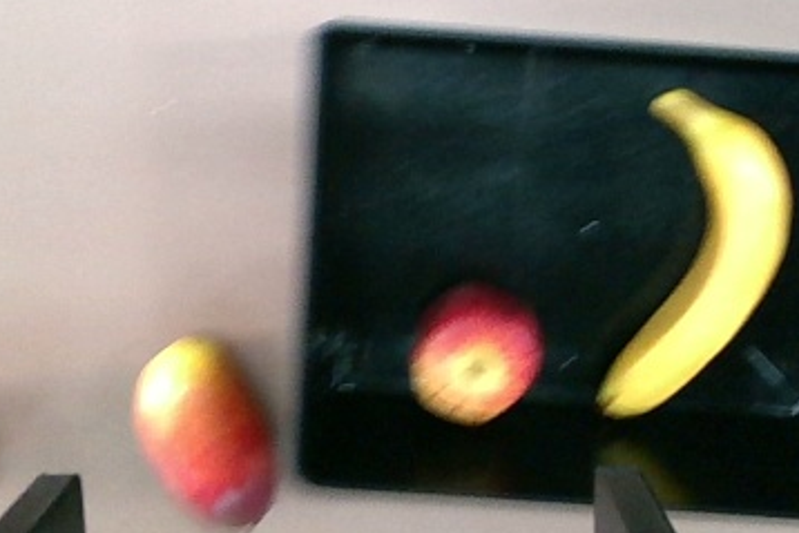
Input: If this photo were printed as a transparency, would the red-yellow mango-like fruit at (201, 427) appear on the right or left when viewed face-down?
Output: Right.
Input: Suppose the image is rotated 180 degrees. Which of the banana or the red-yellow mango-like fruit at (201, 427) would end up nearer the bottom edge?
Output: The banana.
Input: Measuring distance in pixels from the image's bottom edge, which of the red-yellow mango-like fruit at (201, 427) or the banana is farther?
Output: The banana.
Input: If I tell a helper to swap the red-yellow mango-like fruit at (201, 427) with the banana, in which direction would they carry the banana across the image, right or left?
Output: Left.
